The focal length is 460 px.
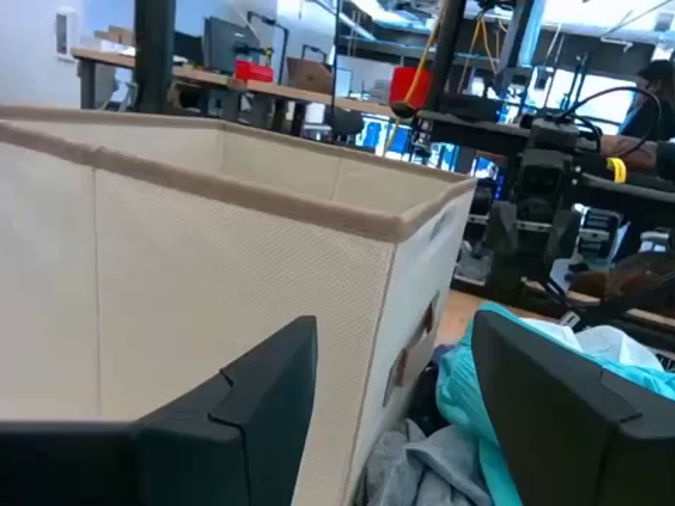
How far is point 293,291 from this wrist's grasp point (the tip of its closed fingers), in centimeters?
9.3

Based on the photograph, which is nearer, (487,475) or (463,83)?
(487,475)

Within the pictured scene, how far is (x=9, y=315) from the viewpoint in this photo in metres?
0.264

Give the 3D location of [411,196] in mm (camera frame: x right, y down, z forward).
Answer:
(78, -60, 481)

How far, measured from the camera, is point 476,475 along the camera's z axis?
0.344 metres

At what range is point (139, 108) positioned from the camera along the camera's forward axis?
6.686 ft

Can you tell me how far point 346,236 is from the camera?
180 mm

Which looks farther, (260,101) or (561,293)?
(260,101)

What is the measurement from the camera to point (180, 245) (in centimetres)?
20.7

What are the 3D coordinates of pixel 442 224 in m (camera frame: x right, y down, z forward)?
(0.062, -0.017, 0.266)

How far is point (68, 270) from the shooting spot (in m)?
0.239

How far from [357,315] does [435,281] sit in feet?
0.463

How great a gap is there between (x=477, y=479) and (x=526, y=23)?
1.015m

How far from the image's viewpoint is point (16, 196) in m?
0.233

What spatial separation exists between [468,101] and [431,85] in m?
0.111

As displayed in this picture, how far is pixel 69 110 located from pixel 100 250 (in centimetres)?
16.7

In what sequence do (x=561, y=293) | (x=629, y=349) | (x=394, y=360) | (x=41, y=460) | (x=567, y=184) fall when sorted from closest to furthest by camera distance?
1. (x=41, y=460)
2. (x=394, y=360)
3. (x=629, y=349)
4. (x=567, y=184)
5. (x=561, y=293)

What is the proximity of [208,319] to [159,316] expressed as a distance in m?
0.026

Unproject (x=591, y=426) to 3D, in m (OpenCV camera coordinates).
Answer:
(0.035, 0.024, 0.060)

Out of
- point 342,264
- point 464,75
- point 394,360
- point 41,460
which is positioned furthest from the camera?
point 464,75

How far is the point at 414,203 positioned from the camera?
47.5 cm

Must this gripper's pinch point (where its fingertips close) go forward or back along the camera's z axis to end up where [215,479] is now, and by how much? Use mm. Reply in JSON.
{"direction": "back", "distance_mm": 56}

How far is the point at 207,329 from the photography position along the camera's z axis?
0.210m

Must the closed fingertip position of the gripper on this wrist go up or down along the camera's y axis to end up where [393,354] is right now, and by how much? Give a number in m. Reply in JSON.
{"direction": "down", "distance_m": 0.033}

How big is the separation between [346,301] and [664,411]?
5.37 inches

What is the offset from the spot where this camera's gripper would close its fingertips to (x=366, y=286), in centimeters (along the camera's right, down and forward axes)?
(-0.2, -0.7, 7.5)

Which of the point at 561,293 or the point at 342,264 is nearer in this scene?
the point at 342,264
